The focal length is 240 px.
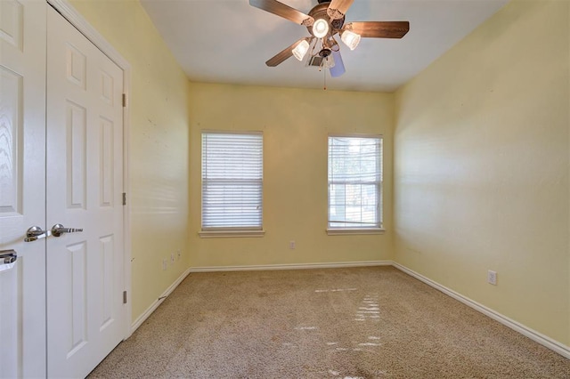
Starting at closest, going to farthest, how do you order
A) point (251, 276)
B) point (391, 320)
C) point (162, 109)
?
point (391, 320) < point (162, 109) < point (251, 276)

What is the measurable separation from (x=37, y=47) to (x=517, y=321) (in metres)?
3.62

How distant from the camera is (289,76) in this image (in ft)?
10.5

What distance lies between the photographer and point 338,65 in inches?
86.8

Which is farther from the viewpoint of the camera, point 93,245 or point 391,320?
point 391,320

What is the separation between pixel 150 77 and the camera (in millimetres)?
2209

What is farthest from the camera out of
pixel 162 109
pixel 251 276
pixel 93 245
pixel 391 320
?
pixel 251 276

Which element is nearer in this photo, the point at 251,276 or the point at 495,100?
the point at 495,100

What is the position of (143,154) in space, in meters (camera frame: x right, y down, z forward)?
(-1.23, -0.31, 2.07)

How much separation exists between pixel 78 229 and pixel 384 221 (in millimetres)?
3622

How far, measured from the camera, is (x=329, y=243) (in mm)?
3594

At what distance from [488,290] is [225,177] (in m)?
3.22

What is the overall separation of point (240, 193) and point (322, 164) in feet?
4.27

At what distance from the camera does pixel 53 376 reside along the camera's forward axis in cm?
121

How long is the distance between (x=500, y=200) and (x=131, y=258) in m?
3.14

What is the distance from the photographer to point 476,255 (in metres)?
2.32

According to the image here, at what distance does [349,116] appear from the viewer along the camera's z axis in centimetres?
365

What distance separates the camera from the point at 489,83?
2.20 meters

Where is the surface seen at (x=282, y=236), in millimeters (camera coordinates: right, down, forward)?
(-33, 692, 3512)

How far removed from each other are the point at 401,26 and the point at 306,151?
205cm

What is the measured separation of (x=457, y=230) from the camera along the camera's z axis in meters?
2.54

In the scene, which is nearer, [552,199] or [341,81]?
[552,199]

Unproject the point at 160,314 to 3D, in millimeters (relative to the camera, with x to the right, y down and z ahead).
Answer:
(-1135, 1143, 2168)
